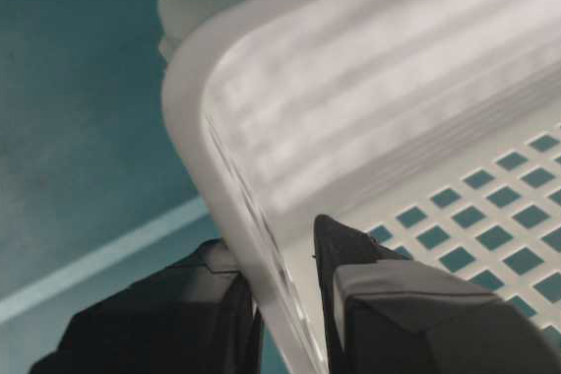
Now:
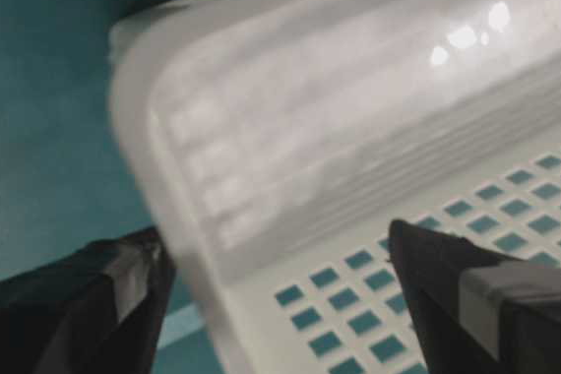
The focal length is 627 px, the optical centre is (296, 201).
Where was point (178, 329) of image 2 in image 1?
[197, 215]
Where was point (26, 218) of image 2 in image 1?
[99, 144]
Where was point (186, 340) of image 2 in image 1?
[203, 222]
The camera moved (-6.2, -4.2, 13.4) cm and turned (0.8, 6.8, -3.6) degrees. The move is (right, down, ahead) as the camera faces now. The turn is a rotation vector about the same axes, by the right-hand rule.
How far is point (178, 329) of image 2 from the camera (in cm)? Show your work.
Match in image 1: (197, 215)
Lens distortion: small
Corrected for the turn = (197, 215) rotated by (-0.8, -6.8, 3.6) degrees = (118, 215)
Disparity in y = 215 - 329 = -114 px
Pixels from centre = 215 - 201 = 14 px
Depth = (focal length * move down - pixels from centre * move ahead) / disparity = (627 * (-4.2) - 14 * 13.4) / (-114) = (-2633.4 - 187.6) / (-114) = -2821 / (-114) = 24.7 cm
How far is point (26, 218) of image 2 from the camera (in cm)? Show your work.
Match in image 1: (99, 144)
Lens distortion: small
Corrected for the turn = (99, 144) rotated by (-0.8, -6.8, 3.6) degrees = (18, 135)
Disparity in y = 135 - 218 = -83 px
Pixels from centre = 135 - 201 = -66 px
Depth = (focal length * move down - pixels from centre * move ahead) / disparity = (627 * (-4.2) - (-66) * 13.4) / (-83) = (-2633.4 - (-884.4)) / (-83) = -1749 / (-83) = 21.1 cm
